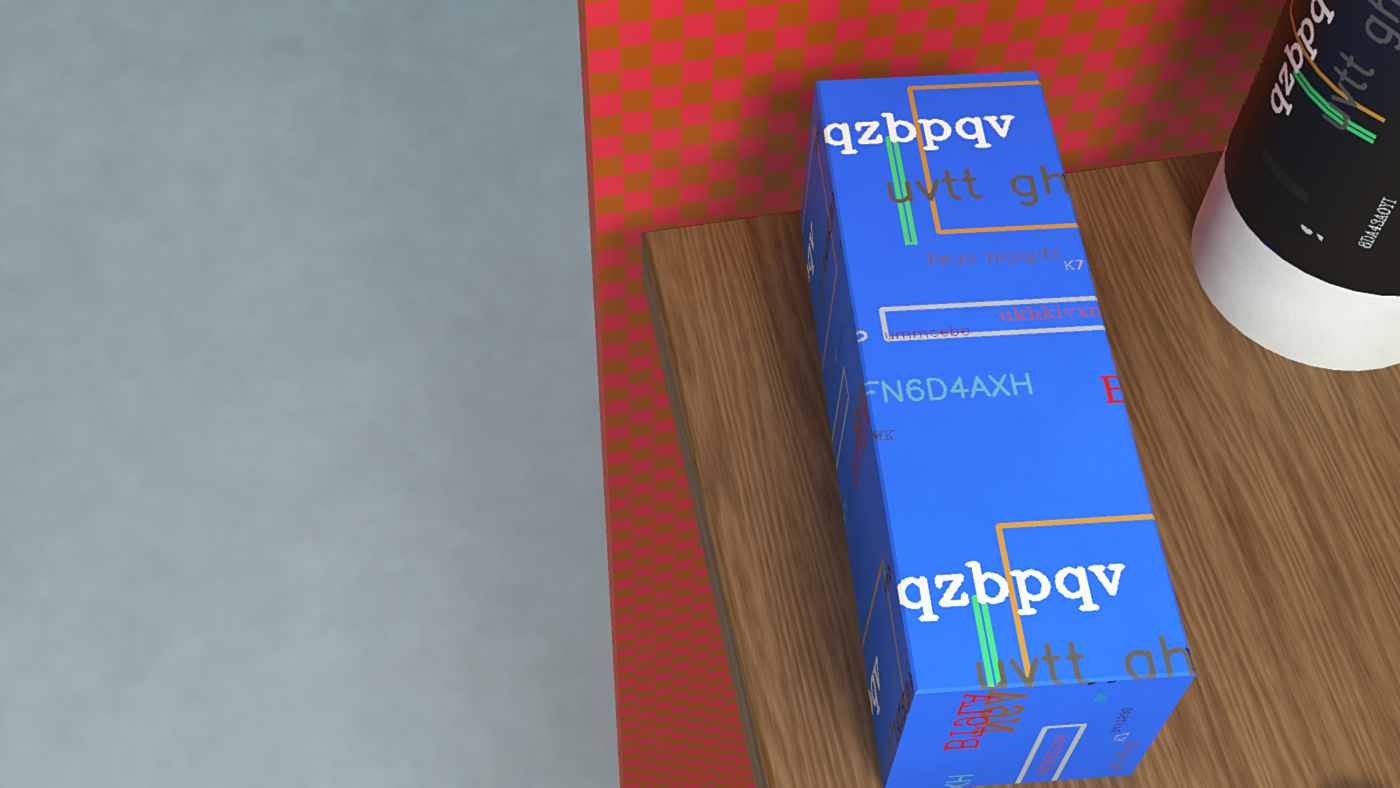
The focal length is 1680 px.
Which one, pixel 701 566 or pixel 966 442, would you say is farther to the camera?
pixel 701 566

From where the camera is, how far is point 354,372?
59.39 inches

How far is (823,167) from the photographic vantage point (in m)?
0.51

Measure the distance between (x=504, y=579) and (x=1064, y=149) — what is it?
2.776 ft

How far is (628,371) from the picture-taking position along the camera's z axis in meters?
0.71

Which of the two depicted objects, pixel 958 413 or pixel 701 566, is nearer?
pixel 958 413

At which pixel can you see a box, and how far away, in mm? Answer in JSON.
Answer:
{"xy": [981, 442], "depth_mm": 441}

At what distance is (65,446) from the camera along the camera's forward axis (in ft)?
4.79

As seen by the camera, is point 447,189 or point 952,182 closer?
point 952,182

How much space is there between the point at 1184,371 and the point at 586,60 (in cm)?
22.1

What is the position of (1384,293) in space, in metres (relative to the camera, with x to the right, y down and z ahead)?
(0.206, -0.030, 0.506)

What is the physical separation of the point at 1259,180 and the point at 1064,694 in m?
0.19

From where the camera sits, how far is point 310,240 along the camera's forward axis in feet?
5.22

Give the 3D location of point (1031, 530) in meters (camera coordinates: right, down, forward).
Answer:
(0.084, 0.035, 0.427)

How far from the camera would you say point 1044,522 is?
0.43 m

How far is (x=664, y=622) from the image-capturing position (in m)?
0.93

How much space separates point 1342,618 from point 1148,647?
11.3 centimetres

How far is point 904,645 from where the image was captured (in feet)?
1.35
